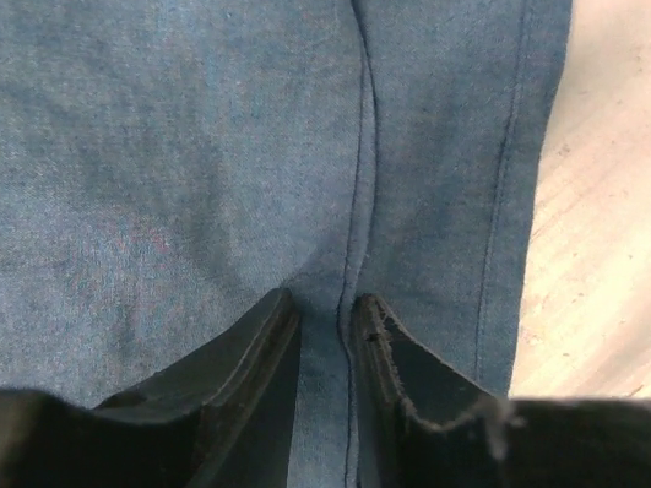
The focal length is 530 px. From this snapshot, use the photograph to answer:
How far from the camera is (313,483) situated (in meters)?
0.164

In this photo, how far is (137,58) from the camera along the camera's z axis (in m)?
0.138

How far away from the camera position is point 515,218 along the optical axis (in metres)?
0.142

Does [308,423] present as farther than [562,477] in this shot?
Yes

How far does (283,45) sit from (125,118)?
46 millimetres

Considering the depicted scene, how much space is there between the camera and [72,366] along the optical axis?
0.158 meters

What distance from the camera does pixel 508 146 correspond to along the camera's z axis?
13.8 cm

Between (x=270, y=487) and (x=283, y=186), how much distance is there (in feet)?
0.243

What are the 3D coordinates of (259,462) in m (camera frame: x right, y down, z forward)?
(-0.012, 0.041, 0.100)

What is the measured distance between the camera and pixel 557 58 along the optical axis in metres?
0.131

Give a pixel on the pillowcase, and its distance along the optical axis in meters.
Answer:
(72, 124), 0.141 meters

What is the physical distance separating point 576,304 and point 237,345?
0.330ft

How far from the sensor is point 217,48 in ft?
0.444

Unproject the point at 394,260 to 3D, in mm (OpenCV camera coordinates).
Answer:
(19, 5, 149)

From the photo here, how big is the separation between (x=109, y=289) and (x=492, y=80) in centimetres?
12.0

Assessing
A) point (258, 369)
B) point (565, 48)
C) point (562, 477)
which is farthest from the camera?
point (565, 48)

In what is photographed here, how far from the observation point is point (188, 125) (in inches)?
5.61

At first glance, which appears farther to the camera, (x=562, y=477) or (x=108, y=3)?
(x=108, y=3)
